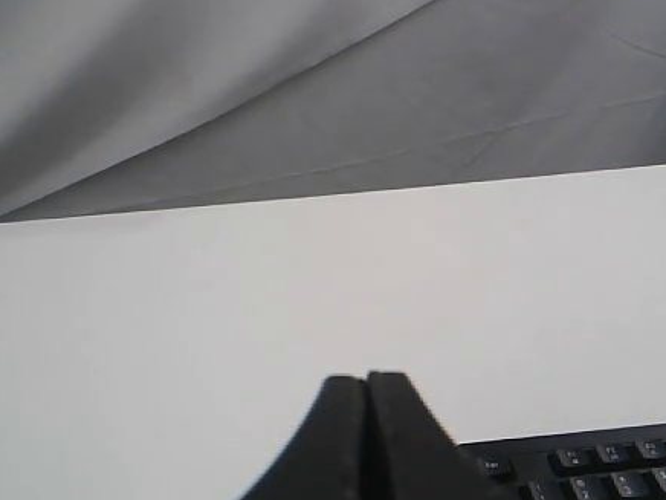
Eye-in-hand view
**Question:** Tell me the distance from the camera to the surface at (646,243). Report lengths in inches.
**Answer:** 21.1 inches

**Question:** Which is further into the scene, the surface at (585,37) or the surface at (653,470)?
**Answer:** The surface at (585,37)

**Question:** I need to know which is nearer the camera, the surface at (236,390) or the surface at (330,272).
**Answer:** The surface at (236,390)

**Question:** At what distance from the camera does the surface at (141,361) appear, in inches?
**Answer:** 18.2 inches

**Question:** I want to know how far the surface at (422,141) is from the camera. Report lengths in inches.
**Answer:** 41.7 inches

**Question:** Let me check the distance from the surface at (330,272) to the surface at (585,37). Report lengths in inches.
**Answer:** 26.1 inches

